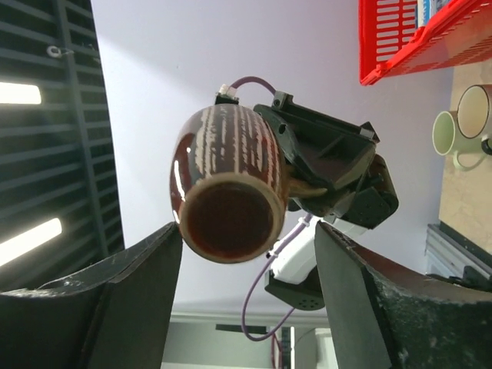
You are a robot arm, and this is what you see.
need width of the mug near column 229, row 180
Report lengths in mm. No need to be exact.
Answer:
50 mm
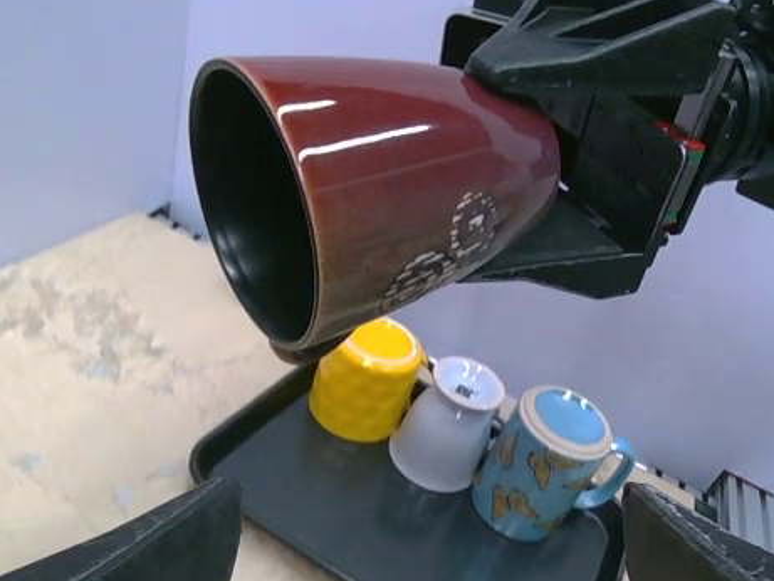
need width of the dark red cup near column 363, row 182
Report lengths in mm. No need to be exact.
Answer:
58 mm
